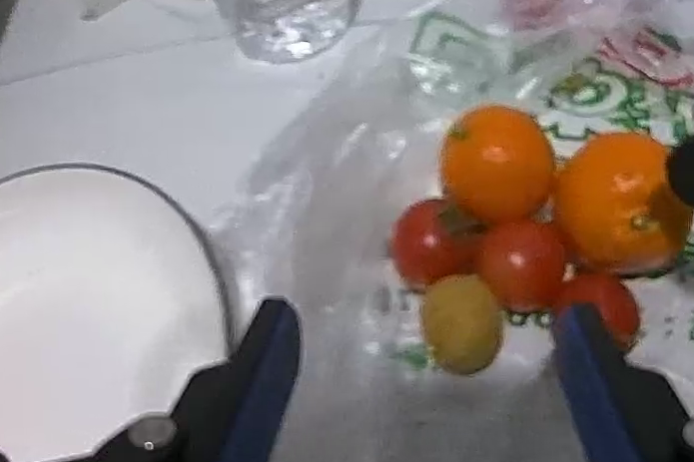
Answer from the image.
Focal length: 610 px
If a laser pointer held at the small yellow-brown round fruit at 463,322 put its dot on the orange at 624,224, in which direction across the image was it shining, left or right?
right
Someone named the side of the small yellow-brown round fruit at 463,322 that the orange at 624,224 is on and got it wrong. Which side did they name, right or left?
left
Scanning upward from the bottom edge of the image, which of the orange at 624,224 or the small yellow-brown round fruit at 463,322 do you hit last?
the orange
If y coordinates were measured upward from the bottom edge of the photo, which of the orange at 624,224 or the small yellow-brown round fruit at 463,322 would have the smaller y?
the small yellow-brown round fruit
